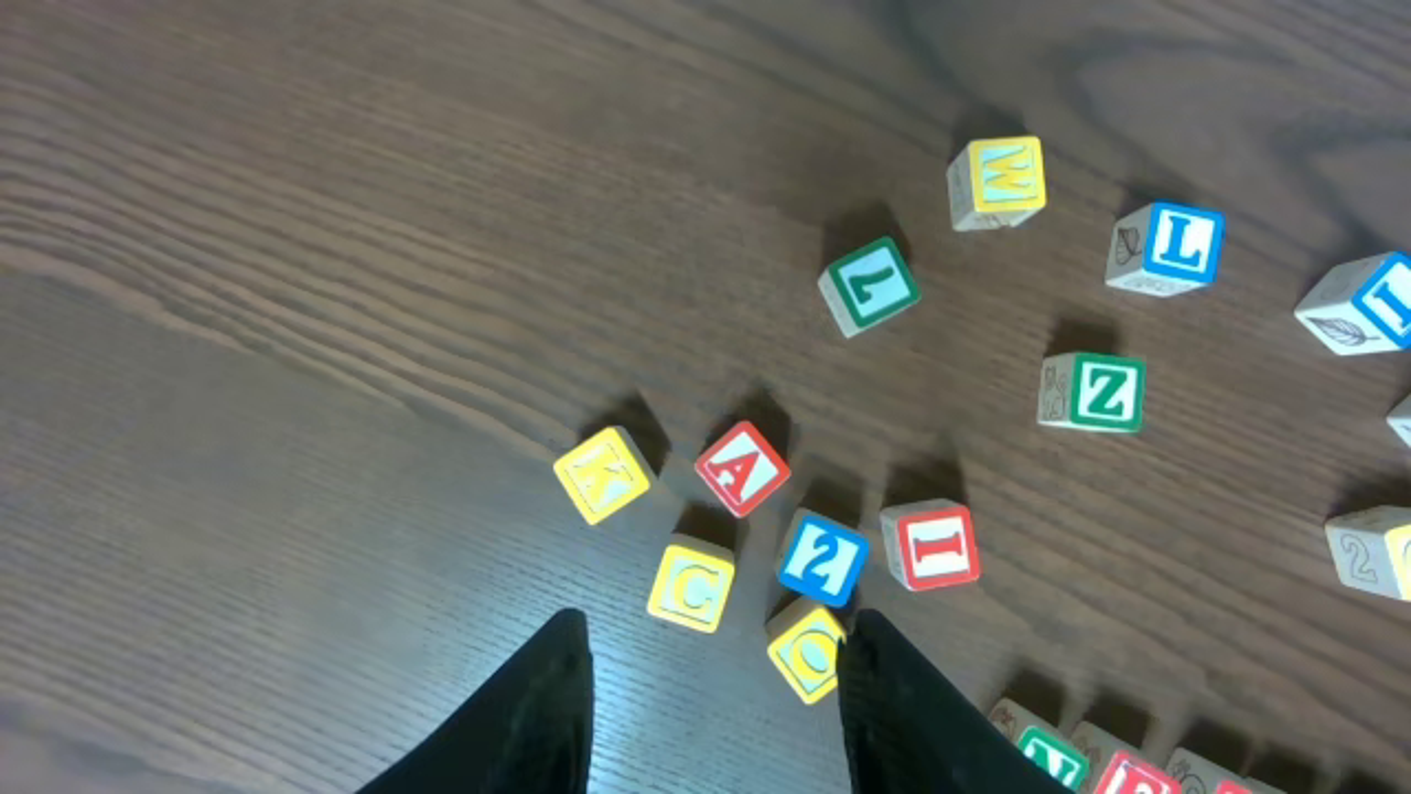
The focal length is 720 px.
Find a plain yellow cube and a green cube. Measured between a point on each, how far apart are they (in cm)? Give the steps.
Plain yellow cube: pixel (805, 631), depth ≈ 29.0 cm
Green cube: pixel (869, 290), depth ≈ 29.4 cm
Difference across the image ≈ 14.1 cm
Depth difference = 29.4 − 29.0 = 0.4 cm
Total distance = √(difference across the image² + depth difference²) = √(14.1² + 0.4²) = 14.1 cm
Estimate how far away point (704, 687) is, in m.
0.319
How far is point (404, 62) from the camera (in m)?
0.332
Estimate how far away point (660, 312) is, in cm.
32.6
